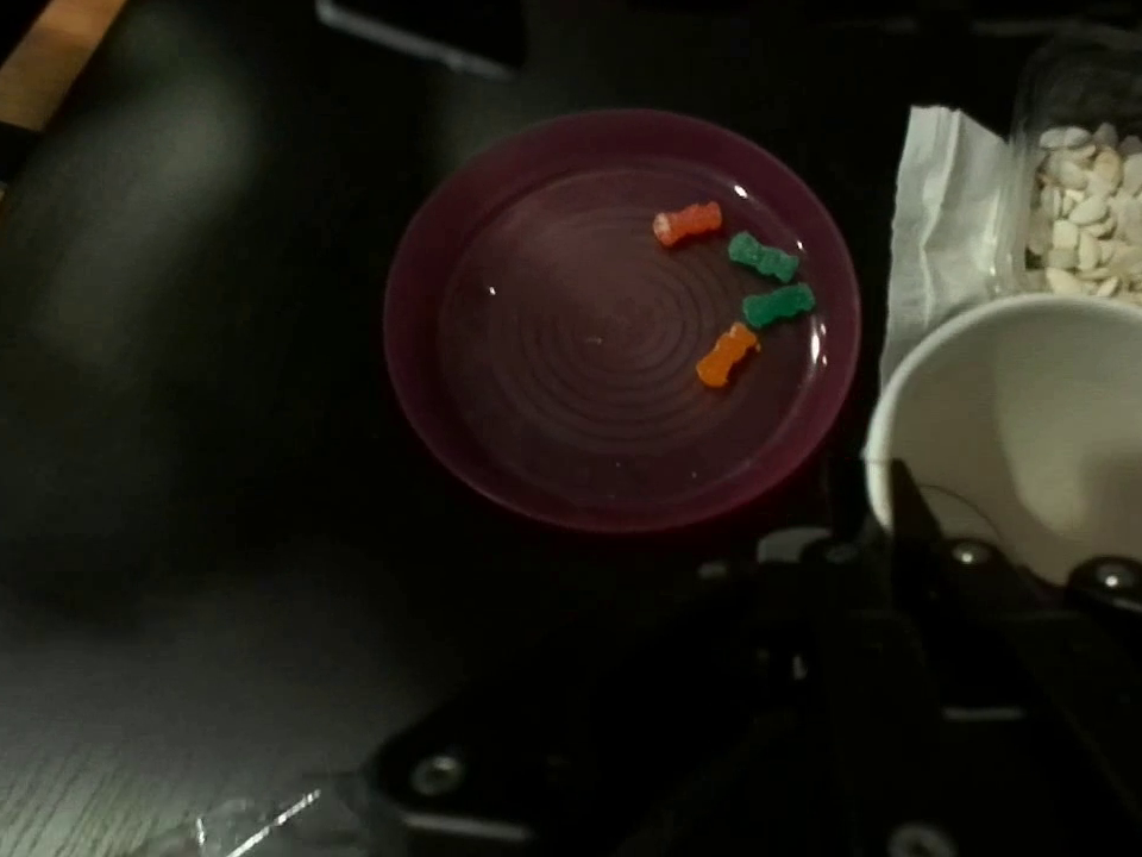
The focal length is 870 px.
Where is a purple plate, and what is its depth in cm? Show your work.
Location: (557, 319)
Edge pixels: (384, 321), (859, 321)
Apparent size = 859 - 384 = 475 px
Real size ≈ 18.5 cm
Distance from the camera = focal length * real size / apparent size = 870 * 18.5 / 475 = 33.9 cm
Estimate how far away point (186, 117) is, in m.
0.38
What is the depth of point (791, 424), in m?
0.35
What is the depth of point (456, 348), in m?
0.35
